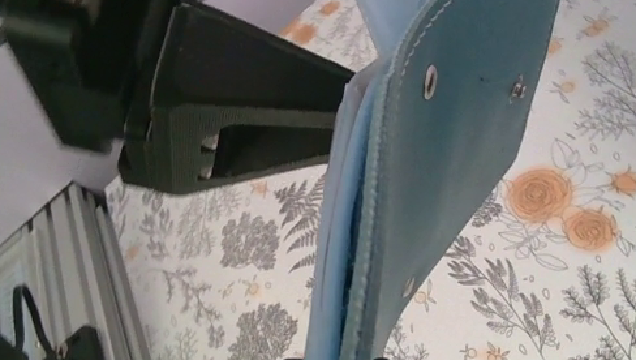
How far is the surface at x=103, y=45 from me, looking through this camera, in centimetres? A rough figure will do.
12
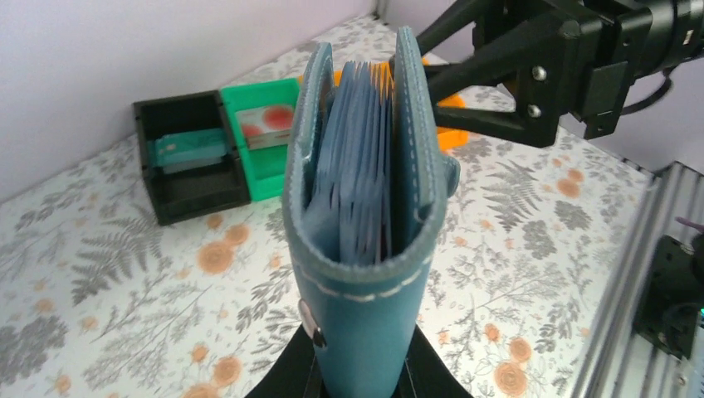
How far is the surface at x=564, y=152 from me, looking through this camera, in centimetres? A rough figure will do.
68
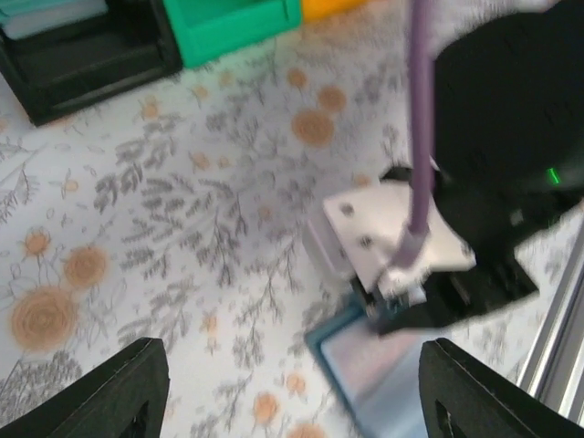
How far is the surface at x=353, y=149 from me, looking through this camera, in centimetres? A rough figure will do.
36
